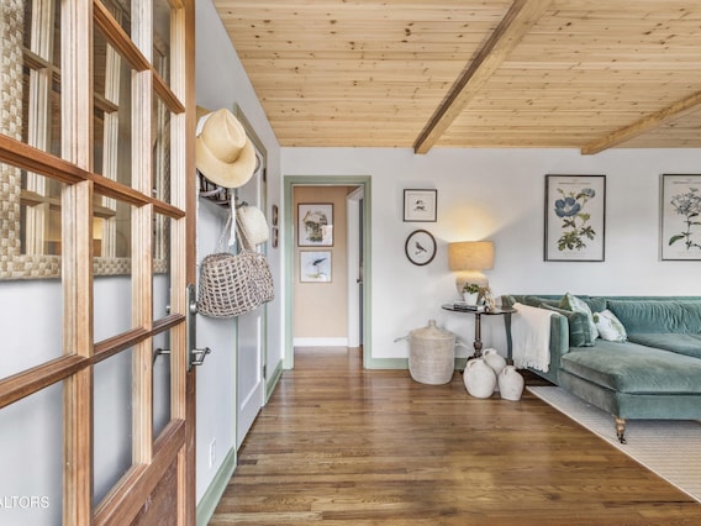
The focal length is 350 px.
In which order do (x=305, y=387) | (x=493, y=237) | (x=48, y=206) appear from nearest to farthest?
(x=48, y=206)
(x=305, y=387)
(x=493, y=237)

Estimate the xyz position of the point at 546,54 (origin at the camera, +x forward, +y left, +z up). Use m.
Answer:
(2.30, -1.24, 1.33)

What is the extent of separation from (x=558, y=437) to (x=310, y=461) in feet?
5.51

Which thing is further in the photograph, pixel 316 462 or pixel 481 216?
pixel 481 216

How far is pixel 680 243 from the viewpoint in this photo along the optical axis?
163 inches

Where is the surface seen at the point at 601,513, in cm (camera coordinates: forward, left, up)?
(176, -121, -121)

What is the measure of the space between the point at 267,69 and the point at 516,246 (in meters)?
3.17

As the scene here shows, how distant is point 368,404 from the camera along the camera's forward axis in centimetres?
295

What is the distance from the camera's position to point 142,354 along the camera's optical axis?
79 centimetres

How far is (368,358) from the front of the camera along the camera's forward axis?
3943 millimetres

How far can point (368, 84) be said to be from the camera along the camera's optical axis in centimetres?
262

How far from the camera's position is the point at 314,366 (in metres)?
3.99

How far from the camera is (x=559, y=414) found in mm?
2815

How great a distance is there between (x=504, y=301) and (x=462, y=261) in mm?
657

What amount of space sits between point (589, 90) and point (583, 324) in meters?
1.86

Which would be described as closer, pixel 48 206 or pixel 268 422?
pixel 48 206

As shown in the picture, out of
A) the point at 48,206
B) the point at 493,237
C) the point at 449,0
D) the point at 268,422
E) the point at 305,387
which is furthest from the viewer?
the point at 493,237

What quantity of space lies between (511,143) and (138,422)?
4.22m

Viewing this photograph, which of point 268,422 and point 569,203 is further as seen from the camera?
point 569,203

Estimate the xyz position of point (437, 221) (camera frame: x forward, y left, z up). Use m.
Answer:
(4.02, -0.97, 0.47)

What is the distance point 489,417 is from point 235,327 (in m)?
2.03

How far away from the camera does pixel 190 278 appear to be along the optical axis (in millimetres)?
1013

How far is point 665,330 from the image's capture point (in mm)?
3618
